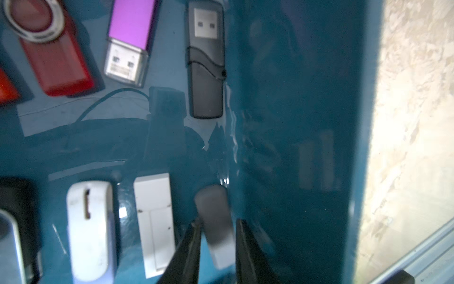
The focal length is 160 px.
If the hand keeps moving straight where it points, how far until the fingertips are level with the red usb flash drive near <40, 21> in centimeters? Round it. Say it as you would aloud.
one centimetre
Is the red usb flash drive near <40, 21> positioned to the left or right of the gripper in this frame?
left
